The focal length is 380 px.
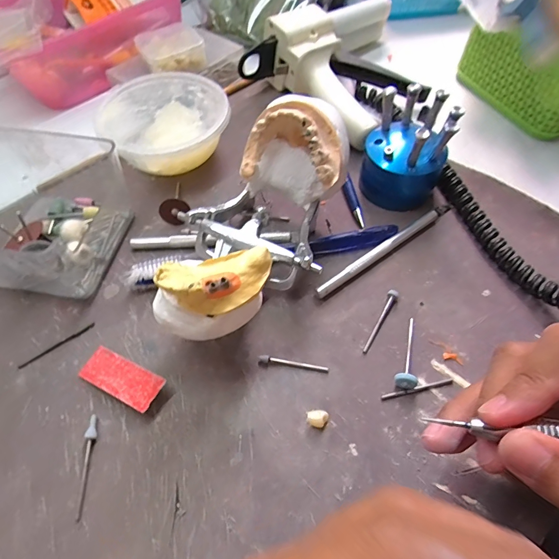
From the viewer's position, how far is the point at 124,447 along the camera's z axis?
205 mm

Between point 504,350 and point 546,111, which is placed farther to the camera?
point 546,111

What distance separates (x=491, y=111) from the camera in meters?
0.363

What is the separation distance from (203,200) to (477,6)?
0.972 ft

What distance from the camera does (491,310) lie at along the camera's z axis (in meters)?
0.246

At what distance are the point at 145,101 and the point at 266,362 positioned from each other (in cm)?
23.8

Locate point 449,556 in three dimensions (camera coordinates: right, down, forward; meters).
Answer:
(0.035, 0.057, 0.078)

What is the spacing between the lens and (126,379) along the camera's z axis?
21.9cm

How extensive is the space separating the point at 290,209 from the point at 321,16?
0.664 ft

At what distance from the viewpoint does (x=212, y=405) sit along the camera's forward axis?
8.54 inches

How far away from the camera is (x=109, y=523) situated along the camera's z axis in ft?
0.614

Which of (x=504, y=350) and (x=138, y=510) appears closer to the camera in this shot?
(x=504, y=350)

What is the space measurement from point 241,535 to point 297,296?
0.138m

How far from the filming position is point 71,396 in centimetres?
22.0

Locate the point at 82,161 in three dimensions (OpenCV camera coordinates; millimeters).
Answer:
(-140, -83, 266)

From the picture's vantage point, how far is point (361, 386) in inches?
8.72

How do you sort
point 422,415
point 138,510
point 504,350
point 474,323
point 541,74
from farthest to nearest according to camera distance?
1. point 541,74
2. point 474,323
3. point 422,415
4. point 138,510
5. point 504,350

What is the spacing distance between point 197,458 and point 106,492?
48mm

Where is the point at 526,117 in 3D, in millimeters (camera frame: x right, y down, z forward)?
(222, -146, 338)

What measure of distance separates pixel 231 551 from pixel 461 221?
26.1cm

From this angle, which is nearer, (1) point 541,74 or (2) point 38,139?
(2) point 38,139

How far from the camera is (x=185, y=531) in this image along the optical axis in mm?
185

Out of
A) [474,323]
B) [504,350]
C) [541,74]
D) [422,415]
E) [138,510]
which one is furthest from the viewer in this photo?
[541,74]
